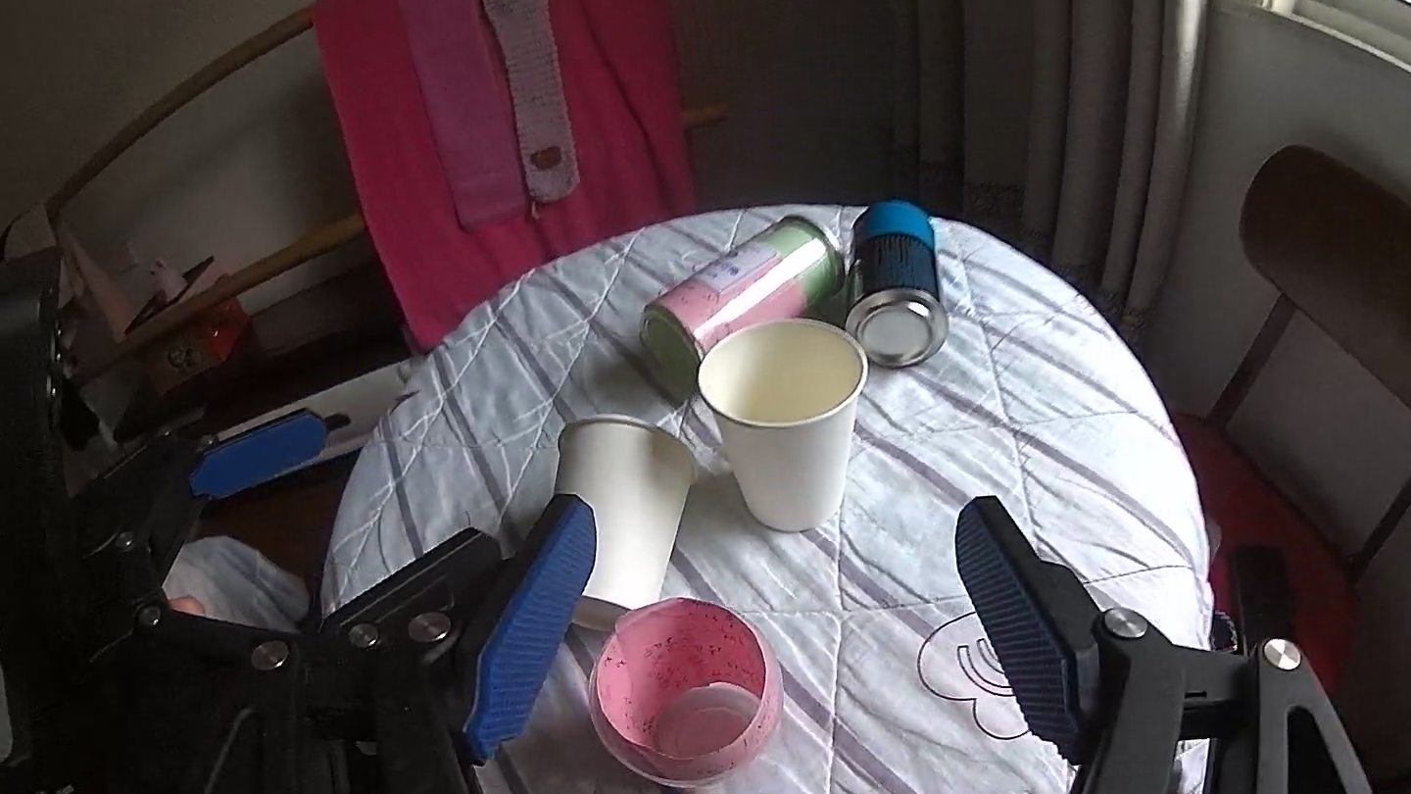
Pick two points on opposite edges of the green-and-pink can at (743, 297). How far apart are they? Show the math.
True span ~ 14.7 cm
Edge pixels: (652, 361), (831, 236)
Span in the image = sqrt((831 - 652)**2 + (361 - 236)**2) = 218 px
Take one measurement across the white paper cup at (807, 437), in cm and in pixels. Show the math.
True span ~ 9.7 cm
Edge pixels: (762, 325), (837, 510)
Span in the image = sqrt((837 - 762)**2 + (510 - 325)**2) = 200 px
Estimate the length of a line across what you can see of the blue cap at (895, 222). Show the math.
True span ~ 5.5 cm
Edge pixels: (857, 218), (933, 226)
Span in the image = sqrt((933 - 857)**2 + (226 - 218)**2) = 76 px
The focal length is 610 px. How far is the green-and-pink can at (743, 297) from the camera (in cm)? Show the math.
Distance = focal length * true span / span in the image = 610 * 14.7 / 218 = 41.1 cm
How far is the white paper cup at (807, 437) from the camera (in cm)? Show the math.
Distance = focal length * true span / span in the image = 610 * 9.7 / 200 = 29.6 cm
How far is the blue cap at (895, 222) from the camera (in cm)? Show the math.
Distance = focal length * true span / span in the image = 610 * 5.5 / 76 = 44.1 cm
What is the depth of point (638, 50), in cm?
101.6
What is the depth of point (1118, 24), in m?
0.614
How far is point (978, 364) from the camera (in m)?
0.372
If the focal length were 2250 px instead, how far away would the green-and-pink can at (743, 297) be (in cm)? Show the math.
Distance = focal length * true span / span in the image = 2250 * 14.7 / 218 = 151.7 cm
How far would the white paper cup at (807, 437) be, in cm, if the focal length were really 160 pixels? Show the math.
Distance = focal length * true span / span in the image = 160 * 9.7 / 200 = 7.8 cm
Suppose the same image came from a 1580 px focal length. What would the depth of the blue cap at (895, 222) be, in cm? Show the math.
Distance = focal length * true span / span in the image = 1580 * 5.5 / 76 = 114.3 cm
